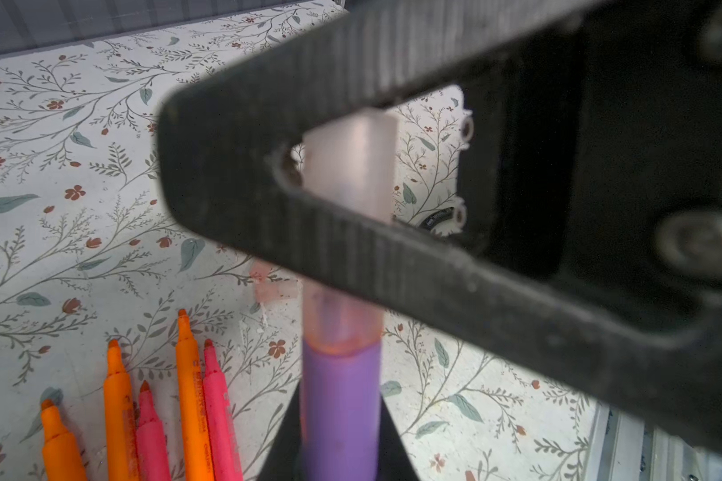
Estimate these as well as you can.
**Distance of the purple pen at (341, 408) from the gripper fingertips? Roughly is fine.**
around 5 cm

